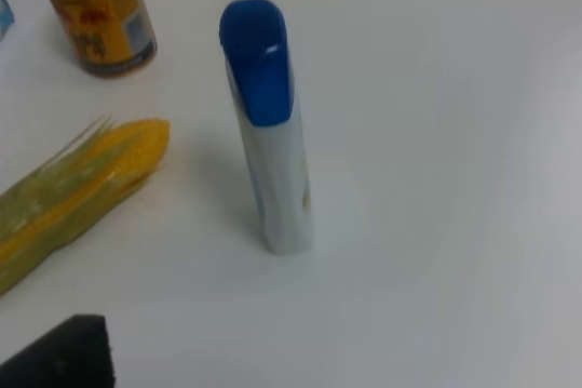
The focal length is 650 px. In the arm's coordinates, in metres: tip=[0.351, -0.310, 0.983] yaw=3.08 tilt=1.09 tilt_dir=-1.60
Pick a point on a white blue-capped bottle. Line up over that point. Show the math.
White blue-capped bottle: at (253, 25)
Going straight down, the gripper lands: below the picture
Offset right in the picture: about -0.051 m
Offset up in the picture: about 0.214 m
Picture right, in the arm's axes = (cos(yaw), sin(yaw)) = (cos(3.08), sin(3.08)) = (-0.998, 0.062)
Picture up, in the arm's axes = (-sin(yaw), cos(yaw)) = (-0.062, -0.998)
Move = offset right * picture right + offset up * picture up = -0.051 * (-0.998, 0.062) + 0.214 * (-0.062, -0.998) = (0.038, -0.217) m
Target = tip + move = (0.351, -0.310) + (0.038, -0.217) = (0.389, -0.527) m
Distance to move = sqrt(0.038^2 + (-0.217)^2) = 0.220 m
Lined up before the move (within 0.02 m)? 0.220 >= 0.02, so no
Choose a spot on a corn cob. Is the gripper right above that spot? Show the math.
Corn cob: at (63, 198)
Going straight down, the gripper lands: below the picture
Offset right in the picture: about -0.195 m
Offset up in the picture: about 0.219 m
Picture right, in the arm's axes = (cos(yaw), sin(yaw)) = (cos(3.08), sin(3.08)) = (-0.998, 0.062)
Picture up, in the arm's axes = (-sin(yaw), cos(yaw)) = (-0.062, -0.998)
Move = offset right * picture right + offset up * picture up = -0.195 * (-0.998, 0.062) + 0.219 * (-0.062, -0.998) = (0.181, -0.231) m
Target = tip + move = (0.351, -0.310) + (0.181, -0.231) = (0.532, -0.541) m
Distance to move = sqrt(0.181^2 + (-0.231)^2) = 0.293 m
Lined up (within 0.02 m)? 0.293 >= 0.02, so no
